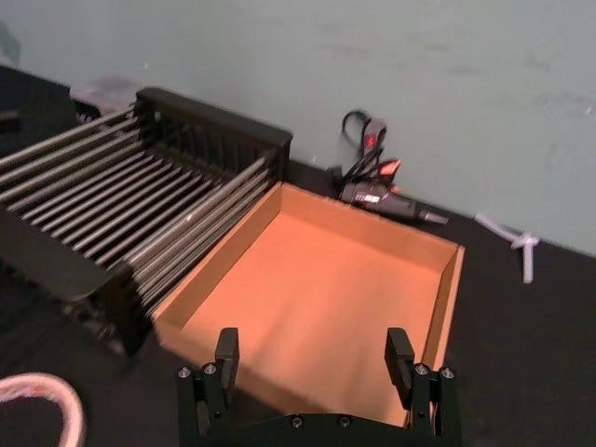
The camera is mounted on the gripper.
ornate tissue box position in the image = Ornate tissue box not visible.
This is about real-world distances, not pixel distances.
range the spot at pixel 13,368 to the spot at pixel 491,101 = 475 mm.
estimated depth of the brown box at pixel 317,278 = 358 mm.
